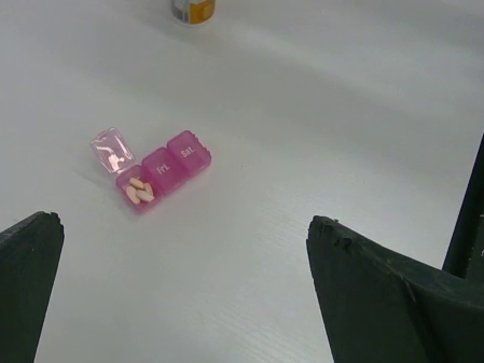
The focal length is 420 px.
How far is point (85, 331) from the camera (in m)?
0.349
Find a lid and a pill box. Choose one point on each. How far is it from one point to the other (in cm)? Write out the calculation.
Lid: pixel (109, 145), depth ~ 37.6 cm
Pill box: pixel (174, 164), depth ~ 38.5 cm
Gap across the image ~ 5.9 cm
Depth gap = 38.5 - 37.6 = 0.9 cm
Distance = sqrt(gap across the image**2 + depth gap**2) = sqrt(5.9**2 + 0.9**2) = 6.0 cm
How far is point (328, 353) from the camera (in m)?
0.341
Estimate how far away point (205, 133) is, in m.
0.422
